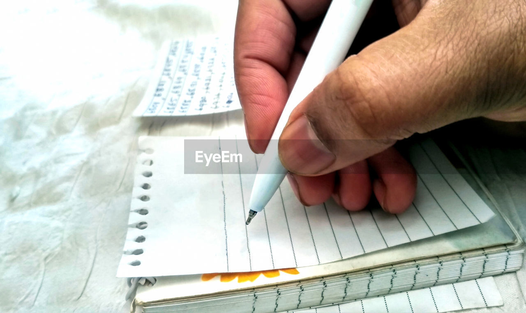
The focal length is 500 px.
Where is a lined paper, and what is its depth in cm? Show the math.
Location: (281, 226)
Opposite edges: (131, 218), (488, 211)
Apparent span = √((488 - 131)² + (218 - 211)²) = 357 px
Real span ≈ 11.5 cm
Distance from the camera = focal length · real span / apparent span = 500 · 11.5 / 357 = 16.1 cm
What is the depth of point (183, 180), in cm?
17.5
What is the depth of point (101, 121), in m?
0.204
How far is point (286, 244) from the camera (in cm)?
15.5
